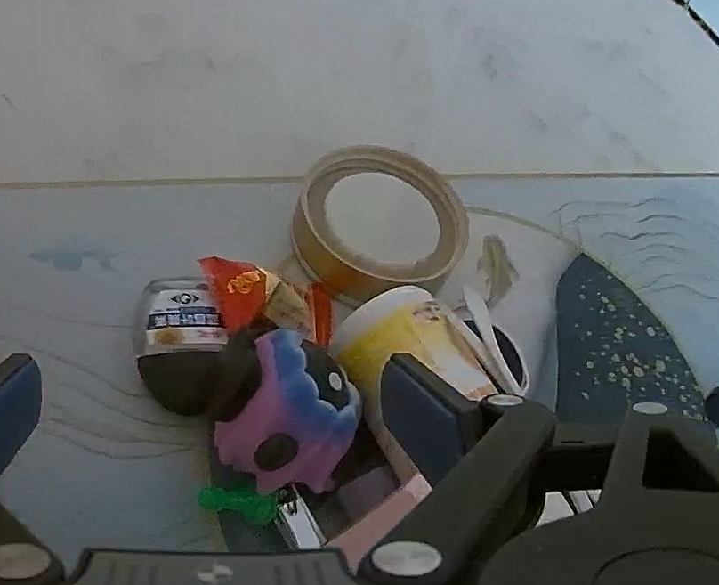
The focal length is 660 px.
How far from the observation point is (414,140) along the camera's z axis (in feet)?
1.160

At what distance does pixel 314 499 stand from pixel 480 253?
14.8 centimetres

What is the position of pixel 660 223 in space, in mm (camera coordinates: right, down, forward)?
(186, -36, 377)

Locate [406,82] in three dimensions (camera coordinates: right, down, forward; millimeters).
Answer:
(30, -122, 382)

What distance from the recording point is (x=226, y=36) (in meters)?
0.364

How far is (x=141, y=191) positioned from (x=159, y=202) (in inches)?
0.42

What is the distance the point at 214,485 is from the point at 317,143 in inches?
7.29

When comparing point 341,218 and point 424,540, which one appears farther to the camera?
point 341,218

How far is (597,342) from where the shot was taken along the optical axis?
1.011 feet

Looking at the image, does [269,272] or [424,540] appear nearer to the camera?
[424,540]

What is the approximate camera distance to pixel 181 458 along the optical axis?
8.79 inches

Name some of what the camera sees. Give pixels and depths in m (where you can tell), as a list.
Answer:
- red wrapper (251,288): 0.246 m
- tape roll (380,225): 0.285 m
- yellow-and-white container (416,337)
- purple toy (286,418): 0.192 m
- dark bottle (179,341): 0.231 m

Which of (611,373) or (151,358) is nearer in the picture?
(151,358)

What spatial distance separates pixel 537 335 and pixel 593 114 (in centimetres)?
19.8

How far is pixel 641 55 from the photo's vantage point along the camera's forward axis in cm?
49.8

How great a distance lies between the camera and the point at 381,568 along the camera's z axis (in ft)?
0.205

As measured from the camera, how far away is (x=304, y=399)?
194 mm

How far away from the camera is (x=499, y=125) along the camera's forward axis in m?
0.382
